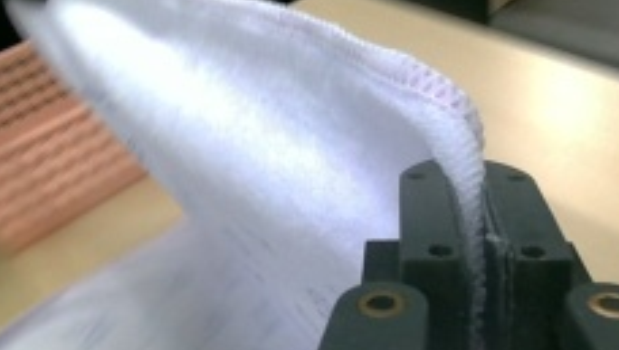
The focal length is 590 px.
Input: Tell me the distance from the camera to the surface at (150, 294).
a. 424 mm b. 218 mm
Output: a
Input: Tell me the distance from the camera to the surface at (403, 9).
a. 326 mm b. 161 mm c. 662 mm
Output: c
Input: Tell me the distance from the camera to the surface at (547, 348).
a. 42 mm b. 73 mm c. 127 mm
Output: b
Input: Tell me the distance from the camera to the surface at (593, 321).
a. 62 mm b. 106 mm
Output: a
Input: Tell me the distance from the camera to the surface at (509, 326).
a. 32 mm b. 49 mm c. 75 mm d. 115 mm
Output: c
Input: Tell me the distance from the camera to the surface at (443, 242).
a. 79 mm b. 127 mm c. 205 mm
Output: a
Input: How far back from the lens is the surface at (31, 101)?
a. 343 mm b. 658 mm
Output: b
